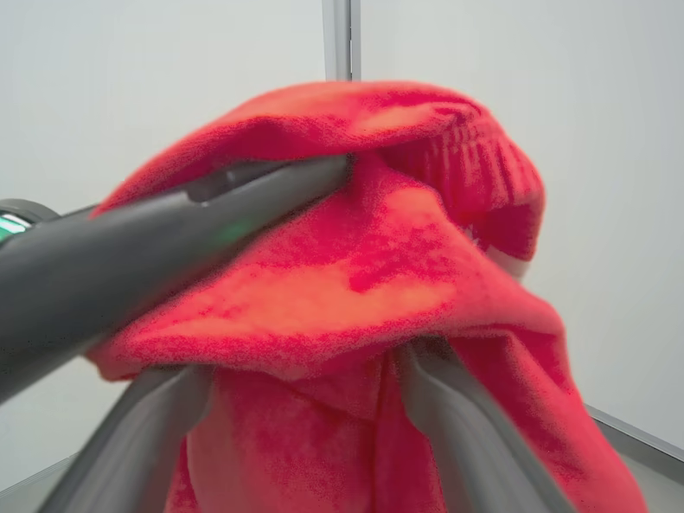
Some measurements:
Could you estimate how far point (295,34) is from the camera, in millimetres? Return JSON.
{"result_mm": 722}
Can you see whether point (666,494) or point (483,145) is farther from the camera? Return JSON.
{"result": "point (666,494)"}
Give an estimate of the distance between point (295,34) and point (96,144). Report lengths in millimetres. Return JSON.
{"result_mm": 379}
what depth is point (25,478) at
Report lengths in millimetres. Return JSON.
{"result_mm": 622}
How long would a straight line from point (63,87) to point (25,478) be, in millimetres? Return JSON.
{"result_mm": 619}
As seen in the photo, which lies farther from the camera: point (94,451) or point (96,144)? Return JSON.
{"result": "point (96,144)"}
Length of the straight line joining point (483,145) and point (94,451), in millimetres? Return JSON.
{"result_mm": 96}
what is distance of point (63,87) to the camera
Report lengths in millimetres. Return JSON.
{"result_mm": 509}
